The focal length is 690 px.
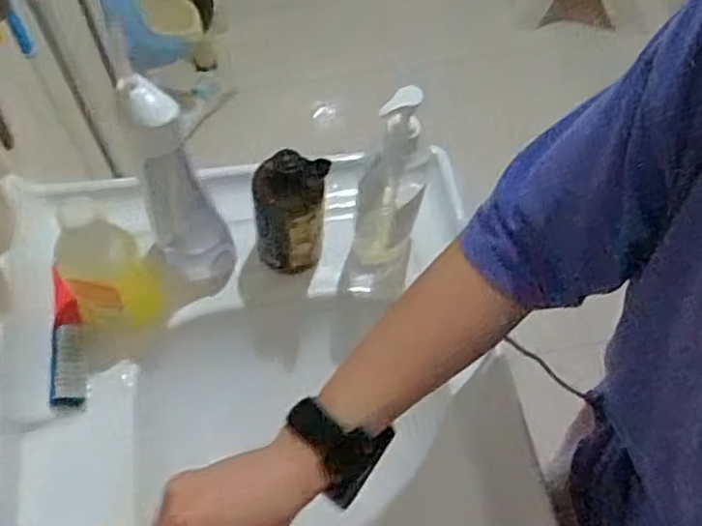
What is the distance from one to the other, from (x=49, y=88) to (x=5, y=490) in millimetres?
531

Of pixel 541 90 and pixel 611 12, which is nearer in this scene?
pixel 611 12

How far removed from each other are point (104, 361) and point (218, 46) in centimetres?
139.2

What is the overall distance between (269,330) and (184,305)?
0.284 feet

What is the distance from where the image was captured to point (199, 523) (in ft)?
1.39

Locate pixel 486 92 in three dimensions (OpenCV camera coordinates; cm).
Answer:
(41.2, -51.7, 209.4)

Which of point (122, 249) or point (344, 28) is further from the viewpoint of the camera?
point (344, 28)

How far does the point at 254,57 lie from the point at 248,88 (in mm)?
95

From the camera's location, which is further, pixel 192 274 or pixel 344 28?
pixel 344 28

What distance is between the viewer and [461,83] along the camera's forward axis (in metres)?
2.11

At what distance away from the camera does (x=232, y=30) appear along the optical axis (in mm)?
1873

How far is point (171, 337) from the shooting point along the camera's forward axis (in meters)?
0.65

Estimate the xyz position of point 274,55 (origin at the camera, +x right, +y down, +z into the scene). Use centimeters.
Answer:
(-21.5, -58.0, 193.3)

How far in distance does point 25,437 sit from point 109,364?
0.09m

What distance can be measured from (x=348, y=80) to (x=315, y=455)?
1677 mm

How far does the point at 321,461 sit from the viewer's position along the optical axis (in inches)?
17.72

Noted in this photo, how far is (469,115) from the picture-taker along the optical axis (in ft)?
6.85

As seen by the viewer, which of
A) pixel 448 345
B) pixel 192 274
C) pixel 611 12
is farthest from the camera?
pixel 611 12

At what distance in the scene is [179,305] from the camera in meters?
0.68

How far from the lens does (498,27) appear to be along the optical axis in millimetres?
2094

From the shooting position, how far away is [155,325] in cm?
64.8

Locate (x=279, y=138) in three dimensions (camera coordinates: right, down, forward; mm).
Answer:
(-202, -354, 1967)

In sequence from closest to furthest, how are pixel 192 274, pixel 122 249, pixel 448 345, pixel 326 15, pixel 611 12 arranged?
pixel 448 345 → pixel 122 249 → pixel 192 274 → pixel 611 12 → pixel 326 15
